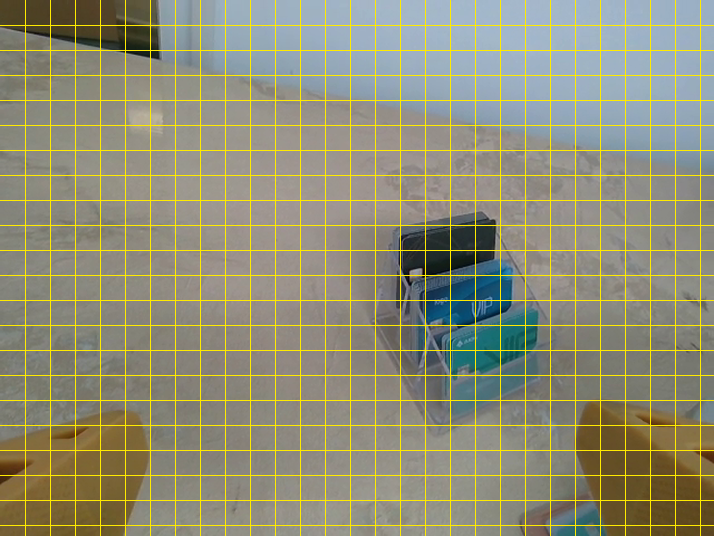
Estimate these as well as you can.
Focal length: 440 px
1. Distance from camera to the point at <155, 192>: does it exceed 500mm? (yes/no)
No.
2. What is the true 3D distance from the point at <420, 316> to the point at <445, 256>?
About 56mm apart.
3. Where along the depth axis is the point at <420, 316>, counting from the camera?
It's 282mm away.
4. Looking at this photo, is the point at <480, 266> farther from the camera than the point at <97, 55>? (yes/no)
No.
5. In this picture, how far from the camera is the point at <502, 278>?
Maybe 321mm.
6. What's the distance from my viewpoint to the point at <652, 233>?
532mm from the camera.
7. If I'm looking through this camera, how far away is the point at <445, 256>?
The camera is 314mm from the point at <445, 256>.
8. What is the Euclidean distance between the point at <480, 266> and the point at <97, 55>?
Around 448mm.
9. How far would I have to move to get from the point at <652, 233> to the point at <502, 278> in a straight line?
Close to 337mm.
